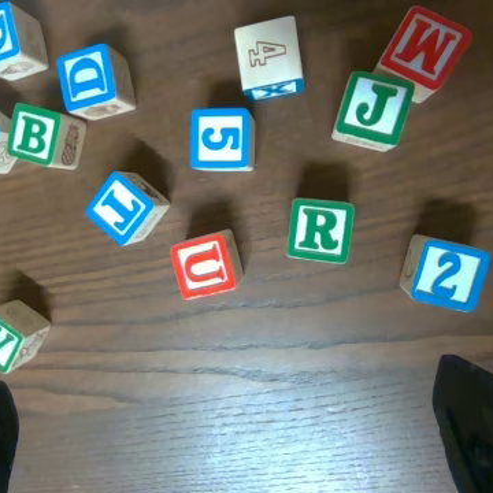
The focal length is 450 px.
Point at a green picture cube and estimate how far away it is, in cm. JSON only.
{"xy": [321, 218], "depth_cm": 21.9}
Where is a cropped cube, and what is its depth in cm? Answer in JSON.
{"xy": [93, 67], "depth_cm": 23.5}
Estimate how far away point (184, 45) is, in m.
0.25
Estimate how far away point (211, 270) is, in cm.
23.4
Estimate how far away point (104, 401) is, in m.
0.29
